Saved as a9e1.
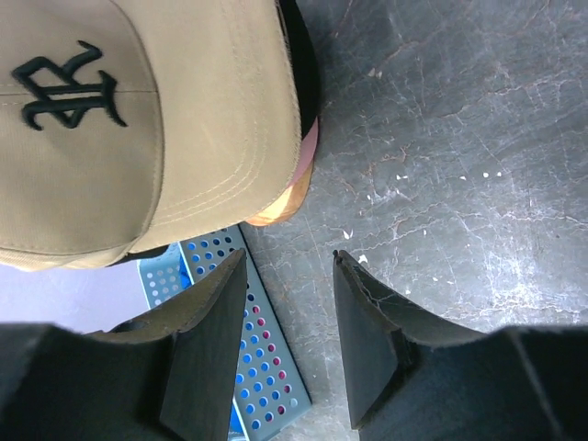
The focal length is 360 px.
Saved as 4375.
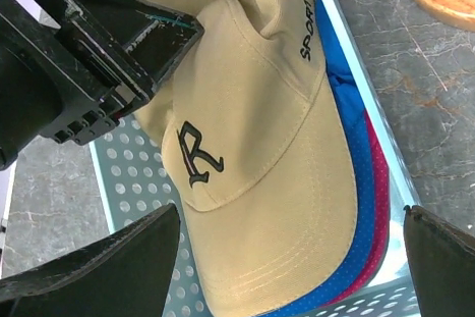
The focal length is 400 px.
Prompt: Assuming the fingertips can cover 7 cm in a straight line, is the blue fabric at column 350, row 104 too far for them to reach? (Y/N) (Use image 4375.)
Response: Y

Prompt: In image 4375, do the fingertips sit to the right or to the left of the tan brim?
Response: right

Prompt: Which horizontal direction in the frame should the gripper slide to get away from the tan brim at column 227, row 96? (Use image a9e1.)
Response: right

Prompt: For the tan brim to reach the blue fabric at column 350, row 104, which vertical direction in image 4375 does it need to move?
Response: up

